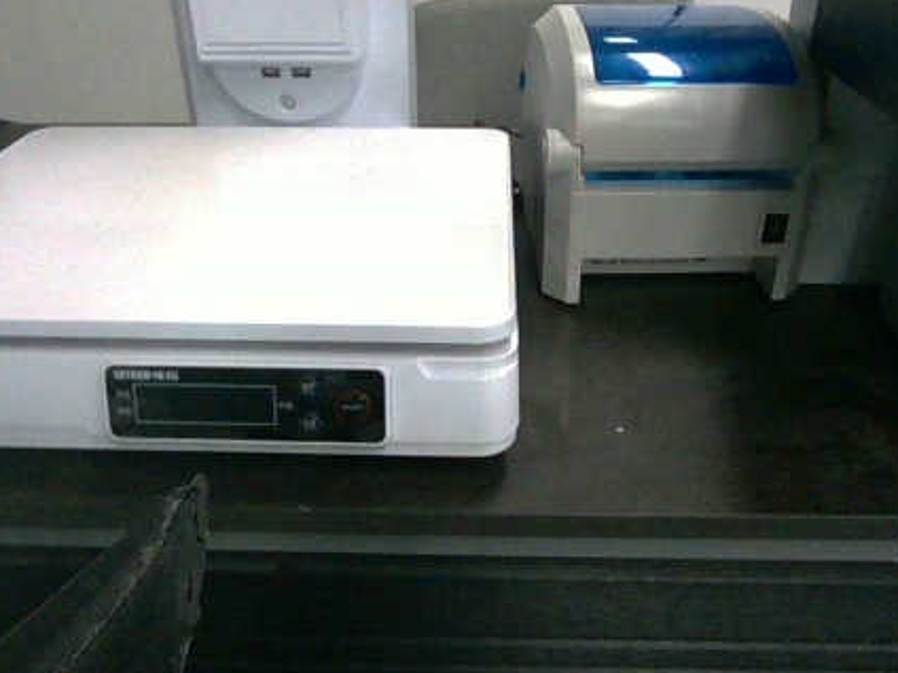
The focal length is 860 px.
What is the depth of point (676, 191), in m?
0.534
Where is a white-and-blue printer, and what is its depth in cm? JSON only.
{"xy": [670, 113], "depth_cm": 51.1}
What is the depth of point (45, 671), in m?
0.071
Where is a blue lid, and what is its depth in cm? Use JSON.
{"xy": [647, 45], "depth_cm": 52.7}
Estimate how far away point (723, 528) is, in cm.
40.7
